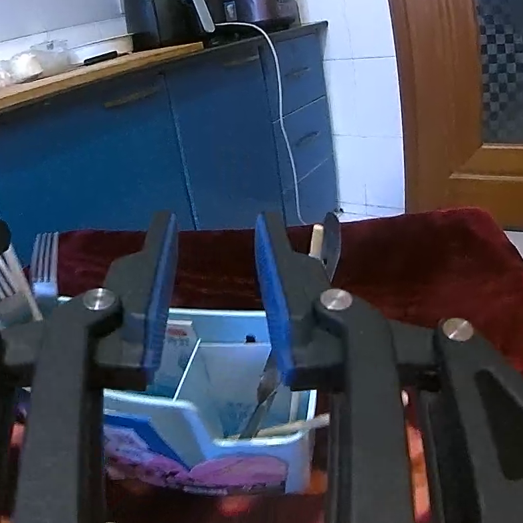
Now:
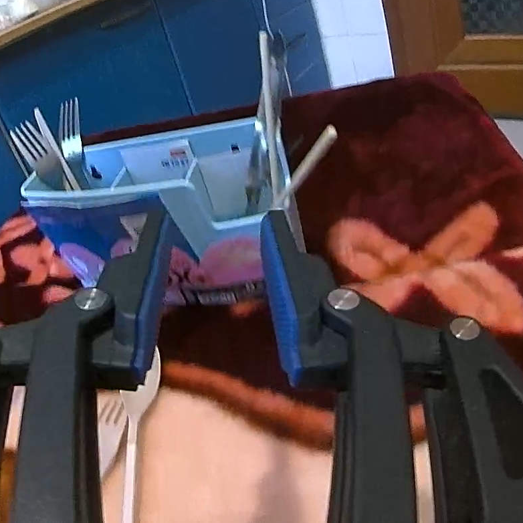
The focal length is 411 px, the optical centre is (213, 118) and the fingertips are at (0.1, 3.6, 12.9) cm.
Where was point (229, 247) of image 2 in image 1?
[228, 464]
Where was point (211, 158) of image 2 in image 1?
[218, 344]
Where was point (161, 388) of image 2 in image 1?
out of view
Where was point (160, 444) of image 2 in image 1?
out of view
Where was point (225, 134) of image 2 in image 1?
[238, 323]
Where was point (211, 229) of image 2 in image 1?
[209, 444]
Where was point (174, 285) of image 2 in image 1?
[158, 477]
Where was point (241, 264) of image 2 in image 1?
[240, 474]
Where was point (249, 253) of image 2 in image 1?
[252, 467]
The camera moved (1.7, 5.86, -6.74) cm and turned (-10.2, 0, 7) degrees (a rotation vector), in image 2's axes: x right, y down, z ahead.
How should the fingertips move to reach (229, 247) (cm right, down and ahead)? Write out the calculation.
Match in image 1: (228, 464)
Lens distortion: too large to triangulate
Estimated depth ≈ 24.7 cm
Right of the camera ≈ 1.0 cm
Down from the camera ≈ 8.0 cm
Offset = (right, down, depth) - fingertips = (1.0, 8.0, 24.7) - (0.1, 3.6, 12.9) = (0.9, 4.4, 11.8) cm
If I closed now, would that point be between the fingertips? no
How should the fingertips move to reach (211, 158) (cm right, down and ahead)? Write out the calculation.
Match in image 1: (218, 344)
Lens distortion: too large to triangulate
Estimated depth ≈ 29.2 cm
Right of the camera = (x - centre x) × depth / focal length = (211 - 213) × 29.2 / 411 = -0.1 cm
Down from the camera = (y - centre y) × depth / focal length = (158 - 118) × 29.2 / 411 = 2.8 cm
Offset = (right, down, depth) - fingertips = (-0.1, 2.8, 29.2) - (0.1, 3.6, 12.9) = (-0.2, -0.8, 16.3) cm
If I closed now, would that point be between the fingertips? no
